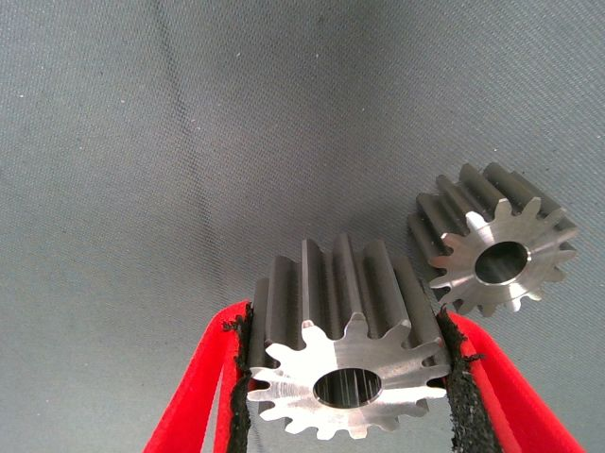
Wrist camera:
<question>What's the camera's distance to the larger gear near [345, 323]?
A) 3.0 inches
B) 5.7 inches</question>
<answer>A</answer>
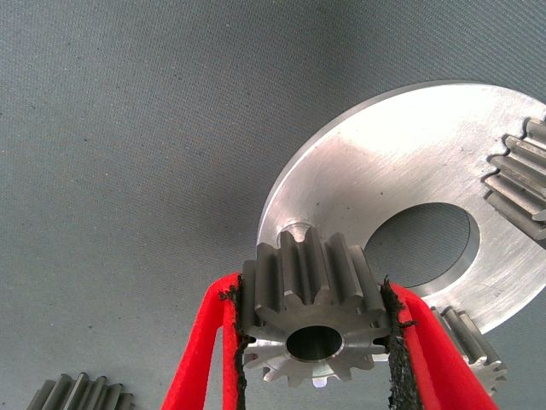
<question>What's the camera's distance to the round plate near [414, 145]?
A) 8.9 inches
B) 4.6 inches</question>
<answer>B</answer>
